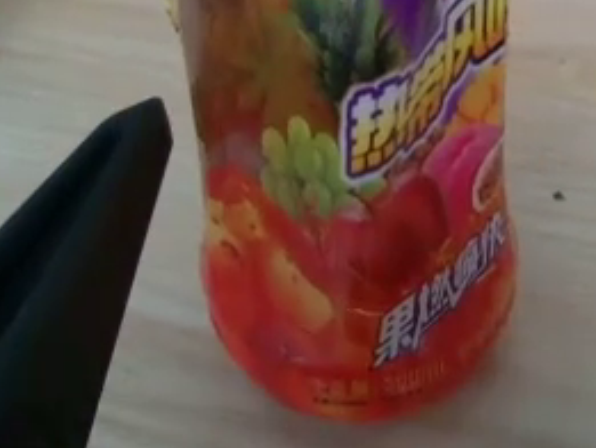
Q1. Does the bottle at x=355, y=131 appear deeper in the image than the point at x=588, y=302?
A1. no

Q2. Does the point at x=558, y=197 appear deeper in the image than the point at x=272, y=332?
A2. yes

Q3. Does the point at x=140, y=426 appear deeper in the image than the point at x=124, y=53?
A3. no

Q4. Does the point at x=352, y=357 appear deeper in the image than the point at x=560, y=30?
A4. no

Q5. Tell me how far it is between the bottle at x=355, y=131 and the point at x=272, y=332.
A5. approx. 4.7 cm

